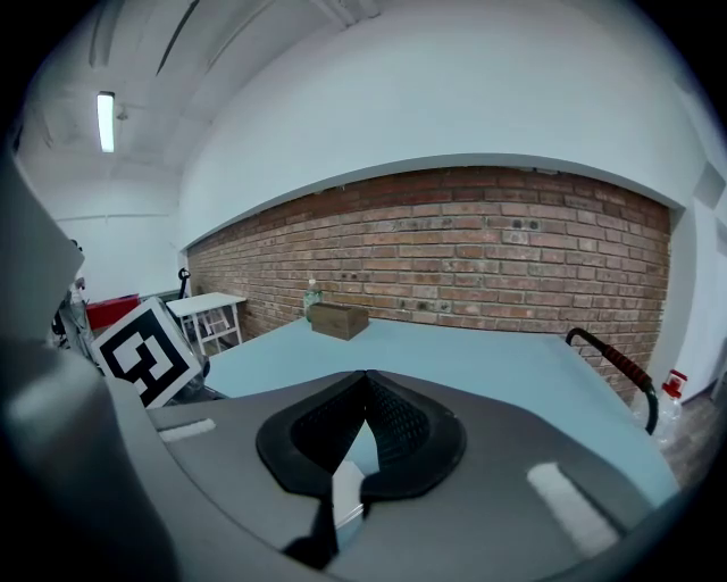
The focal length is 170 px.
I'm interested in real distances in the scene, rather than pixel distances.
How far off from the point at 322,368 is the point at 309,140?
100.7 cm

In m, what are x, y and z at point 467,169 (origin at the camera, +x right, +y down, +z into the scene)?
(0.411, -0.478, 0.547)

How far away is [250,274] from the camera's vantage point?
1274 millimetres

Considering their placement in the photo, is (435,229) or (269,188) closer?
(435,229)

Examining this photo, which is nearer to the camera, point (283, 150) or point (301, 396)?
point (301, 396)

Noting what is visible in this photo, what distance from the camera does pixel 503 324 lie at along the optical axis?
1.917 feet

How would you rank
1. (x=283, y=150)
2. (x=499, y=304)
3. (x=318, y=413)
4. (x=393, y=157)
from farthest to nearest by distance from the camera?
1. (x=283, y=150)
2. (x=499, y=304)
3. (x=393, y=157)
4. (x=318, y=413)

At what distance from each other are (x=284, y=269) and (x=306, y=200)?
1.517 feet

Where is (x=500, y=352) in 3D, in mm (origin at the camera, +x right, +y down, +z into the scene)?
(441, 208, 455)

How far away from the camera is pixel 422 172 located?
62.5cm

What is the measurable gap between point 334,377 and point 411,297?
68.0cm

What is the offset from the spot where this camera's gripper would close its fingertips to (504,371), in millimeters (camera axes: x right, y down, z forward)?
(392, 173, 262)

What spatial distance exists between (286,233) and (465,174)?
1014 mm

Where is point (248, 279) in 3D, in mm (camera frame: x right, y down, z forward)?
(-996, -85, 1301)

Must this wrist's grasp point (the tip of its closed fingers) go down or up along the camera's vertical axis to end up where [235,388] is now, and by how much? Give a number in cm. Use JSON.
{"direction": "down", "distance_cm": 20.0}

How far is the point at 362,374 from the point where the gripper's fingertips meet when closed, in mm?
8

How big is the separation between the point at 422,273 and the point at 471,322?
296 mm

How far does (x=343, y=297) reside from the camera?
2.939ft

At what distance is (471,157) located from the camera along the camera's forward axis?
1.490 feet

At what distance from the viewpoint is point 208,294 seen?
4.984 ft

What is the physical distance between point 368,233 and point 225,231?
1601 millimetres

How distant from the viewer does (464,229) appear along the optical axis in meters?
0.60

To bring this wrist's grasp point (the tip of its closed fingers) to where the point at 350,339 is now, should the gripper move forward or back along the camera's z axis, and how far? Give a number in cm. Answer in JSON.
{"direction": "forward", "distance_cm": 51.1}

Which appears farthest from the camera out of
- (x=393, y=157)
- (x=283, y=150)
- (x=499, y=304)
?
(x=283, y=150)

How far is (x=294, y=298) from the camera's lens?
106.9 centimetres

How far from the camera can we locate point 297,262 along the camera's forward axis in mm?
1009
